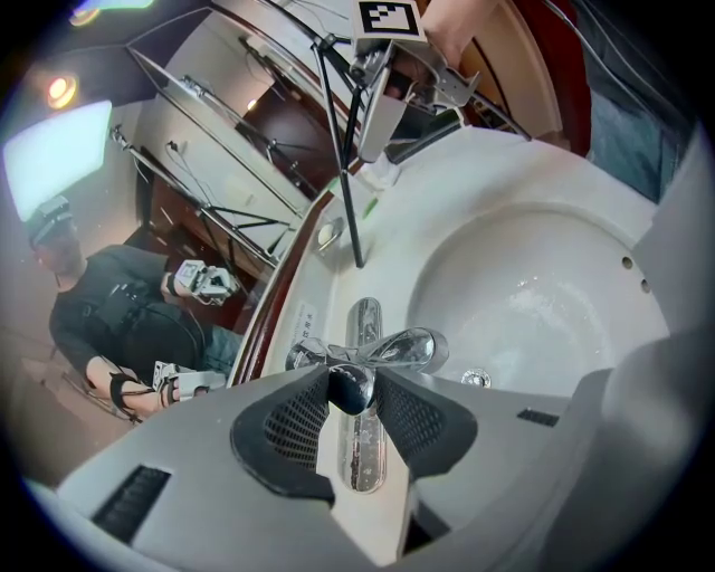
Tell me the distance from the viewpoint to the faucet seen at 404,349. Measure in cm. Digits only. 12
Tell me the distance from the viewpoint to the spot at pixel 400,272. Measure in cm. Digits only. 29
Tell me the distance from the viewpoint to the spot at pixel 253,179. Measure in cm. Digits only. 65
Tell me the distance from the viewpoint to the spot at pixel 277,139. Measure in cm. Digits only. 55
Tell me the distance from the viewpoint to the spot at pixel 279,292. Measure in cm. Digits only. 26
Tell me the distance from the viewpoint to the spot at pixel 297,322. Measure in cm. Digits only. 27
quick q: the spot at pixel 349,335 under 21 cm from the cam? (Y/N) N
